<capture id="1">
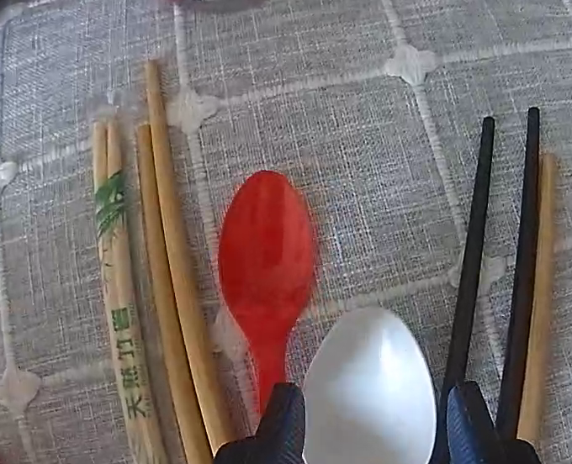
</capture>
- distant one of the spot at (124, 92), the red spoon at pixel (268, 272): spot at (124, 92)
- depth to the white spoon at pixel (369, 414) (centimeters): 13.1
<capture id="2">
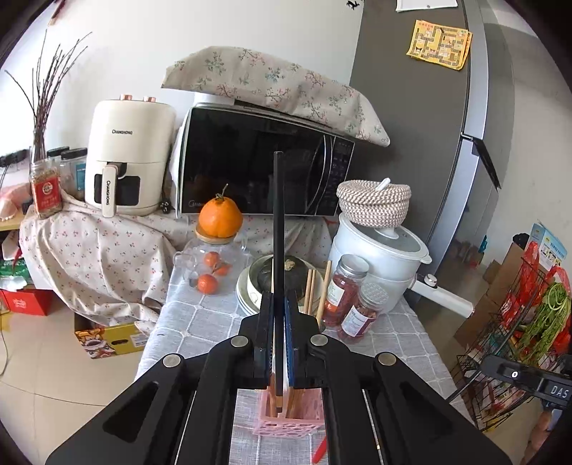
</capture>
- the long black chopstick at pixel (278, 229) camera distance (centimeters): 13.4
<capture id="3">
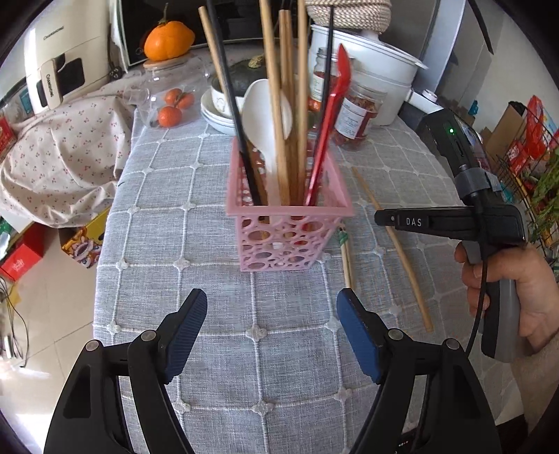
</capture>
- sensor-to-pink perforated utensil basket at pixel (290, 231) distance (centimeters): 14.5
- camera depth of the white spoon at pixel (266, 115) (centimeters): 13.4
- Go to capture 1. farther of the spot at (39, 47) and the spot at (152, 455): spot at (39, 47)
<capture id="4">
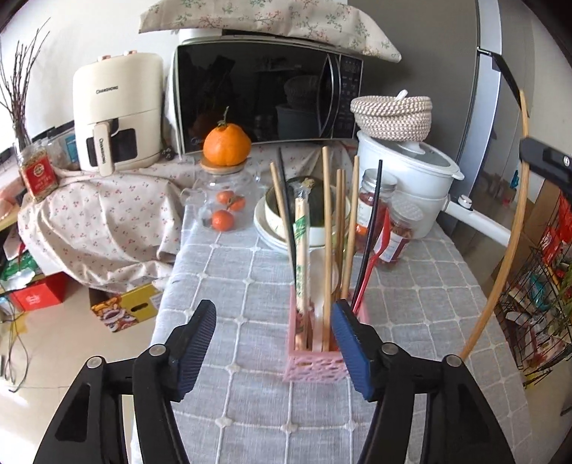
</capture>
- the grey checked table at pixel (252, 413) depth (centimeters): 19.6
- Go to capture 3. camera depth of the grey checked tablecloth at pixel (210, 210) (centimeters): 23.3
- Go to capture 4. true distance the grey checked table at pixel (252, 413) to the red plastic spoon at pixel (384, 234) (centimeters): 23.5
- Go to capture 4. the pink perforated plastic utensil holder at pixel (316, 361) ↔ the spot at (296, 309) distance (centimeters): 5.4
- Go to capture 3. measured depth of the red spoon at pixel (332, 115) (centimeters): 13.7
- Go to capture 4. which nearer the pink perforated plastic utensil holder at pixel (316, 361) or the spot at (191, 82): pink perforated plastic utensil holder at pixel (316, 361)
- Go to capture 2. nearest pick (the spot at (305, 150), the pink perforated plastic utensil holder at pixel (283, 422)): pink perforated plastic utensil holder at pixel (283, 422)
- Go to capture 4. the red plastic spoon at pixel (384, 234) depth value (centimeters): 20.1
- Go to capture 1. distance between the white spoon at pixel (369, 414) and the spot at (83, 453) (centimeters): 8.5
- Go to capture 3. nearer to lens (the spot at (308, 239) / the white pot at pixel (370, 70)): spot at (308, 239)
